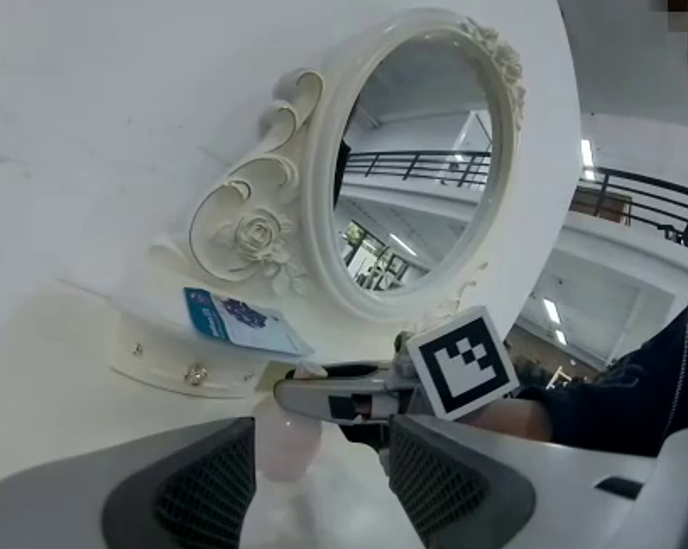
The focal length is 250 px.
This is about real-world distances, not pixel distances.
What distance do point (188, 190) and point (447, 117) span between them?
525 mm

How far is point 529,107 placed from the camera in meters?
0.537

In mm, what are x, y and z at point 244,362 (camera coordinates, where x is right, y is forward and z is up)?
(-111, 261, -98)

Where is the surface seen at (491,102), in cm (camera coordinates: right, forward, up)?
(35.7, 51.1, 42.0)

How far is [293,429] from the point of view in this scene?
197mm

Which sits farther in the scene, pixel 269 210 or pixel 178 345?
pixel 269 210

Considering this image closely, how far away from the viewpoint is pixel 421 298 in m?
0.559

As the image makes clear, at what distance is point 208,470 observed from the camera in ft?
0.219

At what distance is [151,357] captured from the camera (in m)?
0.204

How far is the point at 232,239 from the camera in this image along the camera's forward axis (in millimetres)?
318

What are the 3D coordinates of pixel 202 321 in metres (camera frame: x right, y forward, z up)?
(-0.138, 0.224, -0.045)

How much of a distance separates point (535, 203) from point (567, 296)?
13.702 feet

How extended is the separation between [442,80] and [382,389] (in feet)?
1.909

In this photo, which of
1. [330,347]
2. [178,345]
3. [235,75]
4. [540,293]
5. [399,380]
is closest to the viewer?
[399,380]

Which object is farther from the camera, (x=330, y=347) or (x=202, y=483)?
(x=330, y=347)

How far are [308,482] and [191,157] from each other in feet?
1.317

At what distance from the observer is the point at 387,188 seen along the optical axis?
1.588 feet

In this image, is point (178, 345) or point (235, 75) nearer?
point (178, 345)

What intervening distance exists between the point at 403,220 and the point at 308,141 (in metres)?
0.276

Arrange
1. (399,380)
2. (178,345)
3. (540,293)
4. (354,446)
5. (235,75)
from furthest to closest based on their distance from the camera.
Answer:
(540,293) → (354,446) → (235,75) → (178,345) → (399,380)

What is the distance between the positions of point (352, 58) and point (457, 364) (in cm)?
40.2

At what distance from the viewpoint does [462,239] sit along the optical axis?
2.055ft

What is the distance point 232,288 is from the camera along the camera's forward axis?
338 mm
